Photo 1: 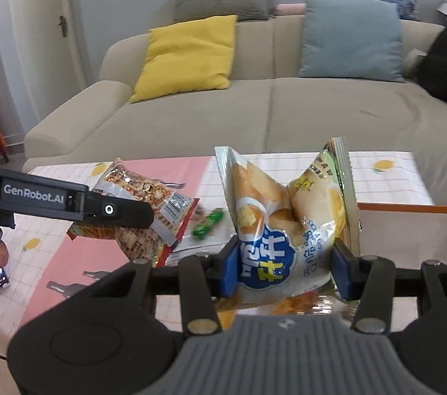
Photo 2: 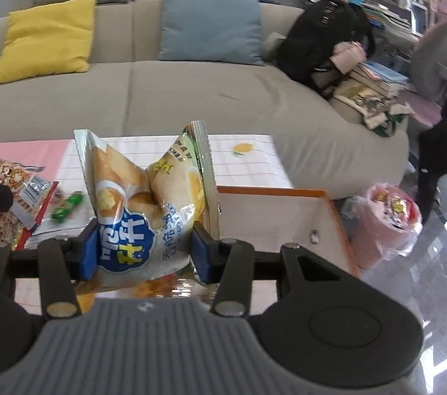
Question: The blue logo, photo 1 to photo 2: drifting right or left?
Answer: left

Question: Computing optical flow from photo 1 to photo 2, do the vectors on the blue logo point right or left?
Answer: left

